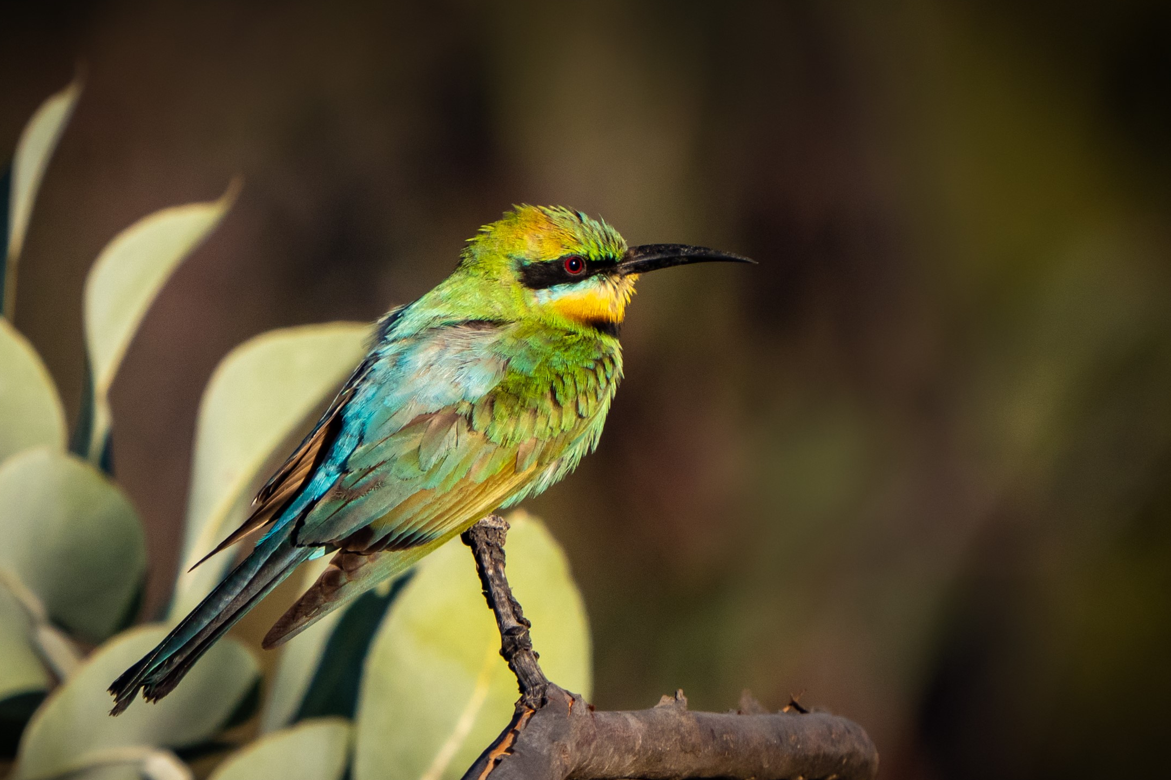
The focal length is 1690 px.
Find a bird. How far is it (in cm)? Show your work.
Position in the image: (439, 421)
Endpoints: (115, 713), (709, 249)
Apparent span = sqrt((709 - 115)^2 + (713 - 249)^2) = 754 px
True span ≈ 19.2 cm
Depth = focal length * true span / apparent span = 1690 * 19.2 / 754 = 43.0 cm
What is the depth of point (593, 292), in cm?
47.3
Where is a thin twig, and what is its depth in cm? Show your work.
Position in the image: (505, 606)
Endpoints: (478, 520), (537, 706)
Apparent span = sqrt((537 - 478)^2 + (706 - 520)^2) = 195 px
True span ≈ 4.5 cm
Depth = focal length * true span / apparent span = 1690 * 4.5 / 195 = 39.0 cm
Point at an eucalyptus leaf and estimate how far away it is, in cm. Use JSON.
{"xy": [458, 668], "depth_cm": 42.0}
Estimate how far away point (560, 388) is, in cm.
44.8
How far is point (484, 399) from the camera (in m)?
0.434
